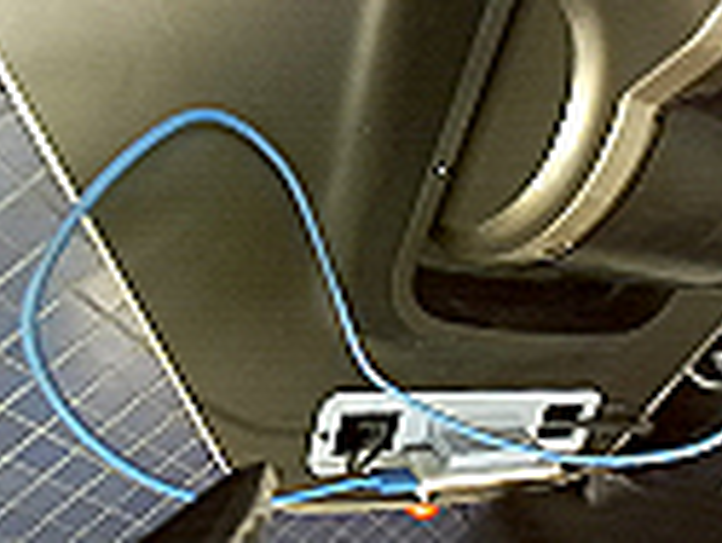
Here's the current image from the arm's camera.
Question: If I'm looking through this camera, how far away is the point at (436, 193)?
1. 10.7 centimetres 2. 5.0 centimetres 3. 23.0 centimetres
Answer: 3.

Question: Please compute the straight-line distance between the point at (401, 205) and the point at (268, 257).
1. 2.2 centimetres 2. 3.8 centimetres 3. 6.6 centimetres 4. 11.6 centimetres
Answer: 3.

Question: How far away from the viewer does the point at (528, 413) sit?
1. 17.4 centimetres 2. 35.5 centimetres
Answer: 2.

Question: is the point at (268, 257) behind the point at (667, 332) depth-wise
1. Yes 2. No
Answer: 2.

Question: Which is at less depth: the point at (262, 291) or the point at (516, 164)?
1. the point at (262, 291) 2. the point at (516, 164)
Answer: 2.

